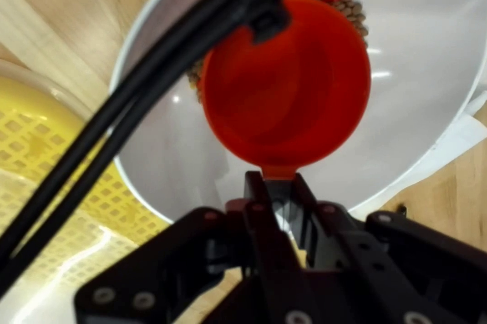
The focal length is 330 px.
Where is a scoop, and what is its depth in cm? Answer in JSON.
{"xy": [284, 88], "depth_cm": 18.5}
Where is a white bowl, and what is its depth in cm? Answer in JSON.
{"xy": [416, 101], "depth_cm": 18.8}
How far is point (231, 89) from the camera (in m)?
0.180
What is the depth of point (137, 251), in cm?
10.0
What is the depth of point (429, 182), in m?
0.348
